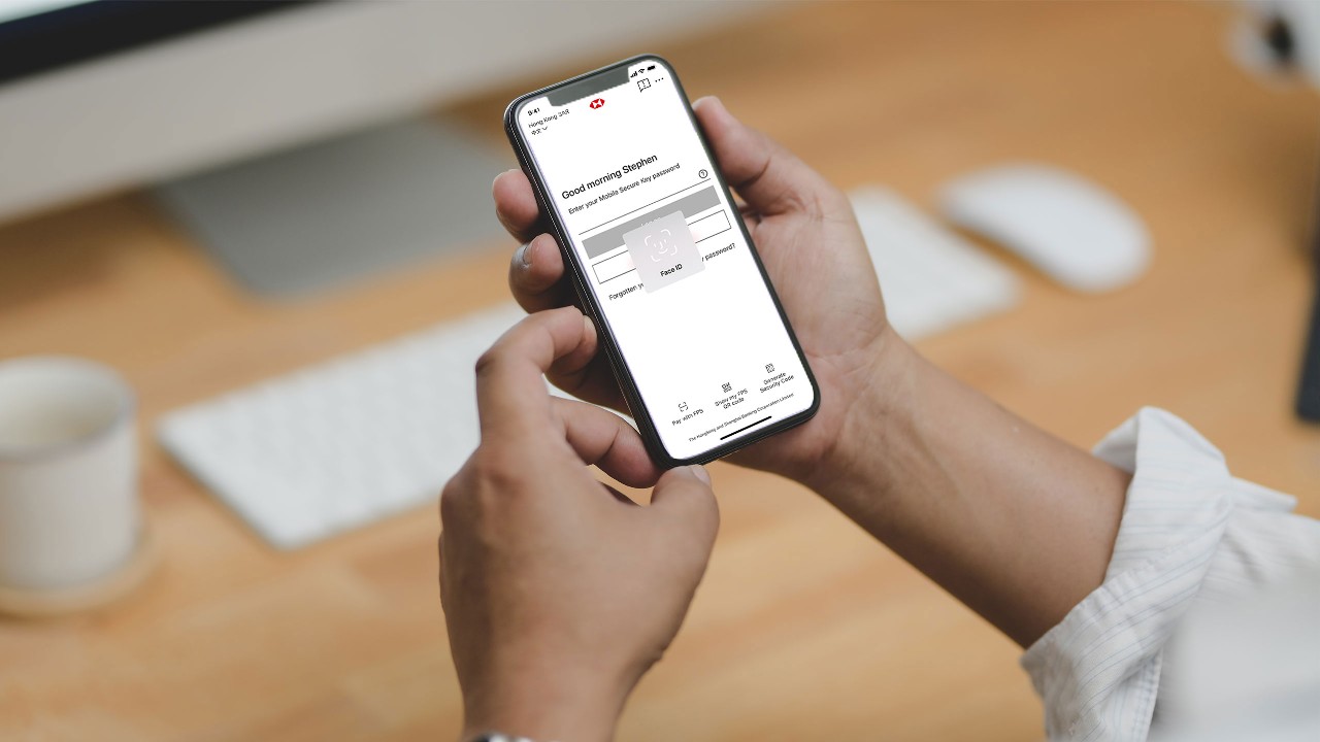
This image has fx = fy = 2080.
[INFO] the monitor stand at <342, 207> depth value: 108.0 centimetres
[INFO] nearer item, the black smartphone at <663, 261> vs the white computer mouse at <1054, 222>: the black smartphone
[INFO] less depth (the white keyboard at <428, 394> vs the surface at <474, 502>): the surface at <474, 502>
